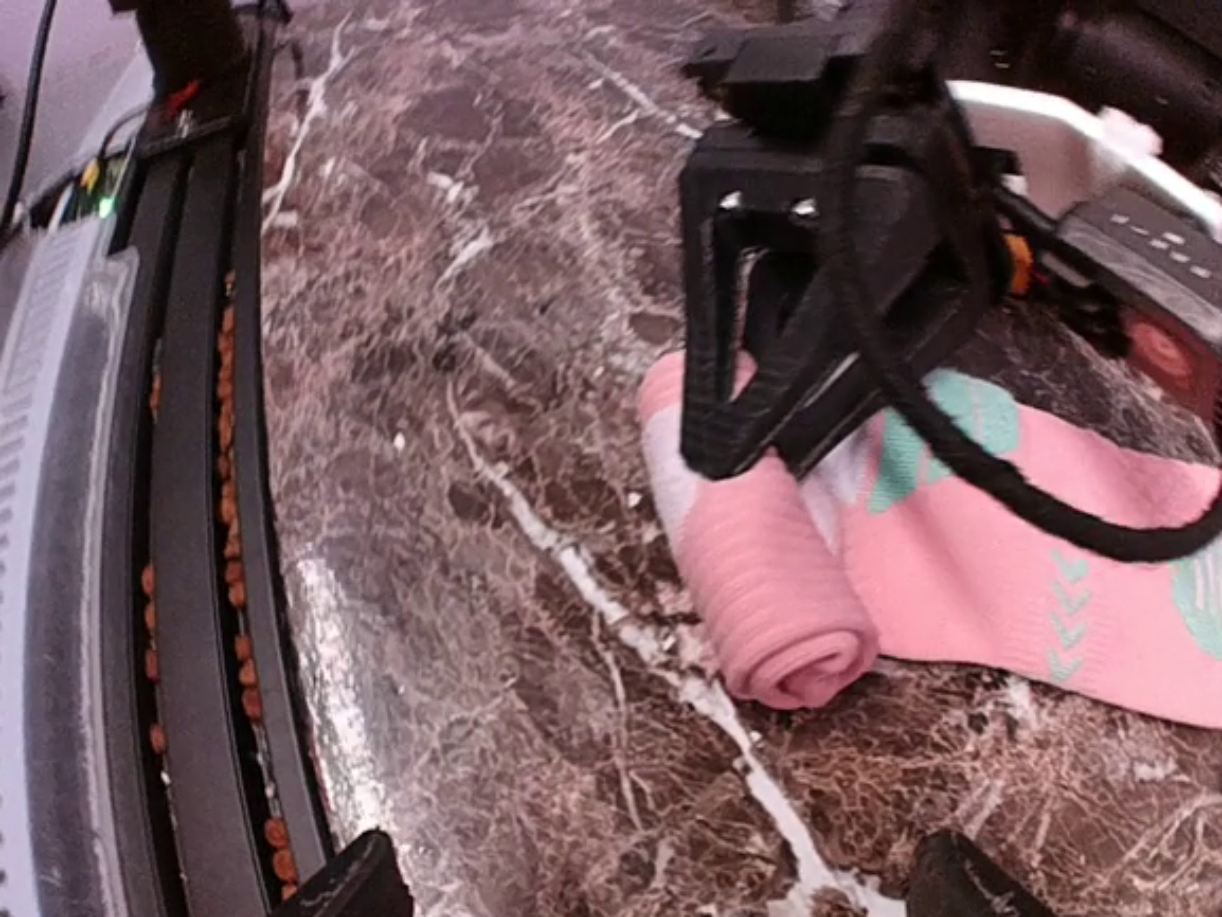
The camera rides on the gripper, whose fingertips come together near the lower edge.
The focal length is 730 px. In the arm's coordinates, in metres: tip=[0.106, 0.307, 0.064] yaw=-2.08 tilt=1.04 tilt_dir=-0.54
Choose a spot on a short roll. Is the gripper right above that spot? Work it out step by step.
Short roll: at (774, 583)
Spot straight below the gripper: (649, 899)
Error right in the picture ≈ 0.024 m
Error up in the picture ≈ 0.058 m
Picture right, in the arm's axes = (cos(yaw), sin(yaw)) = (cos(-2.08), sin(-2.08)) = (-0.487, -0.873)
Picture up, in the arm's axes = (-sin(yaw), cos(yaw)) = (0.873, -0.487)
Move = error right × picture right + error up × picture up = 0.024 × (-0.487, -0.873) + 0.058 × (0.873, -0.487) = (0.039, -0.049) m
Target = tip + move = (0.106, 0.307) + (0.039, -0.049) = (0.145, 0.258) m
Distance to move = √(0.039² + (-0.049)²) = 0.063 m
Lined up (within 0.02 m)? 0.063 ≥ 0.02, so no
